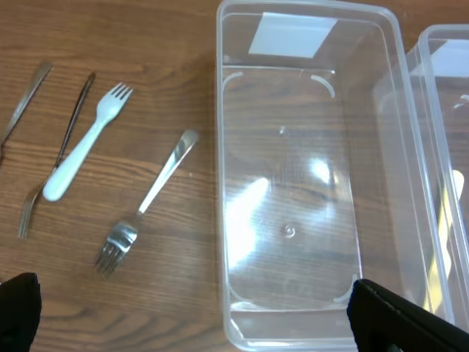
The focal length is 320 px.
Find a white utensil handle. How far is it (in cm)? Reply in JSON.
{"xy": [62, 177], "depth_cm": 34.4}
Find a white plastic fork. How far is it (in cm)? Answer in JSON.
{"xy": [111, 103], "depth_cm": 36.9}
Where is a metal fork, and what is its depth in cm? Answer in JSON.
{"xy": [122, 235], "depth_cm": 33.7}
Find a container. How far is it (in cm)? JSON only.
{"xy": [456, 58], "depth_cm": 36.4}
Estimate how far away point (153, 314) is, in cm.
32.3
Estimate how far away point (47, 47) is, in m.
0.387
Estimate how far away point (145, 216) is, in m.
0.346
